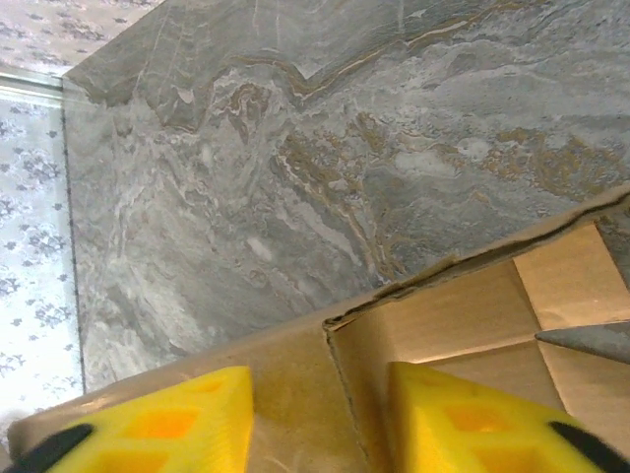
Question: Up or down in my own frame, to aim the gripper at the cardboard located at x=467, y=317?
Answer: down

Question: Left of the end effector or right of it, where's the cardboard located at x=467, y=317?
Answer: right

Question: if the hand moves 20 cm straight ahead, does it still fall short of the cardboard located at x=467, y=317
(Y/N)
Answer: N

